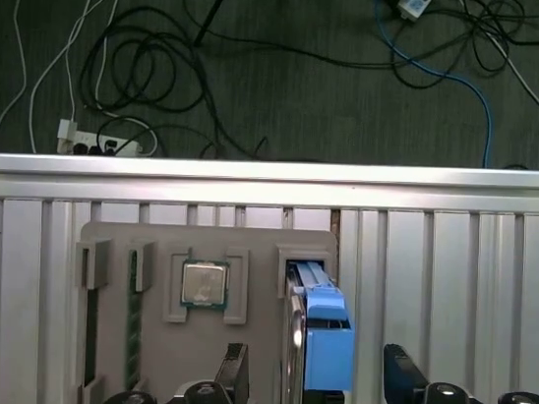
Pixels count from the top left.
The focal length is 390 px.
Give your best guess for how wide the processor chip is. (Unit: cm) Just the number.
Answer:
3.5
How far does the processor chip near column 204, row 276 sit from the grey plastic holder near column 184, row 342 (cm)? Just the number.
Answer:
5.9
